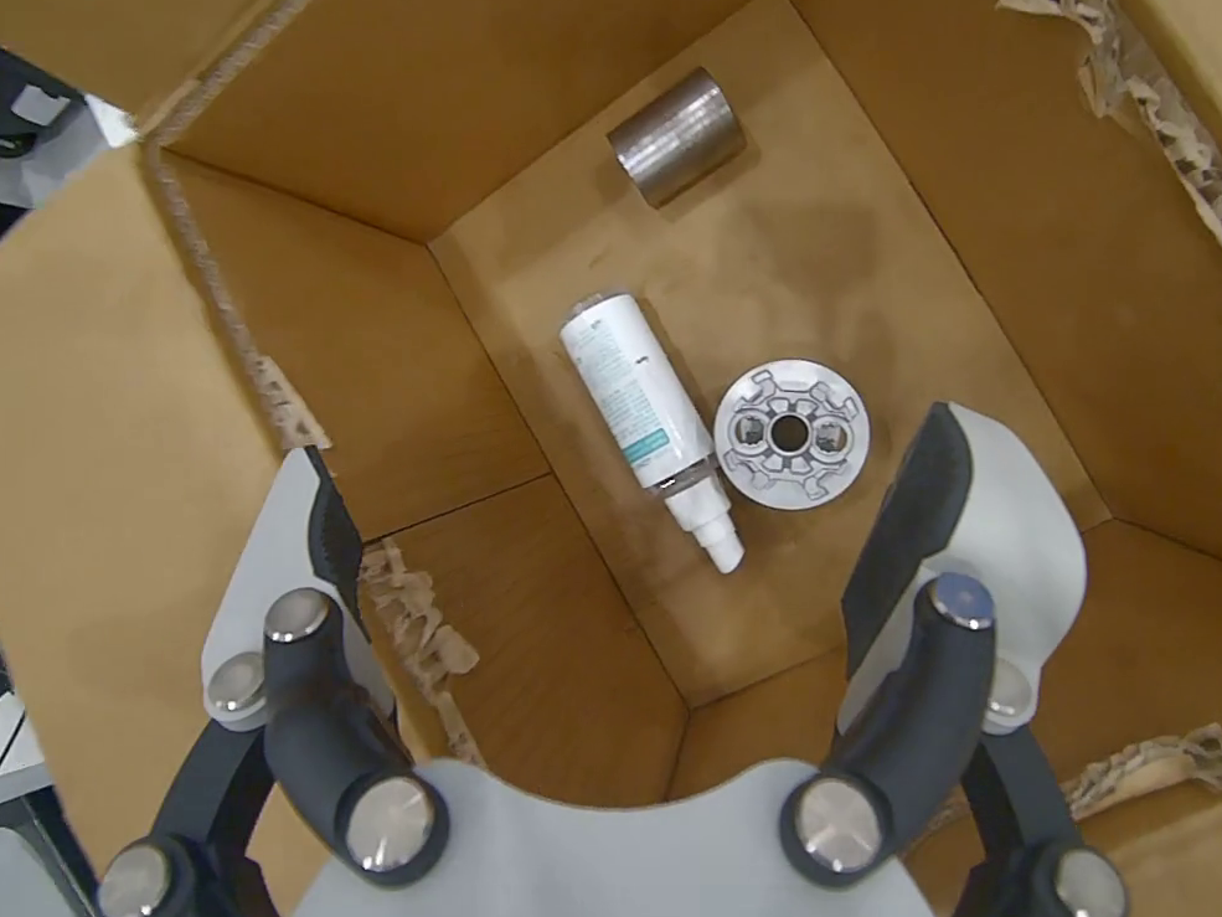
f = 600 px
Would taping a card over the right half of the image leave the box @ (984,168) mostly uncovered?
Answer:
No.
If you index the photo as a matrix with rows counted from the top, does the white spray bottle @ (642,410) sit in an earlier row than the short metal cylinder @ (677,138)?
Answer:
No.
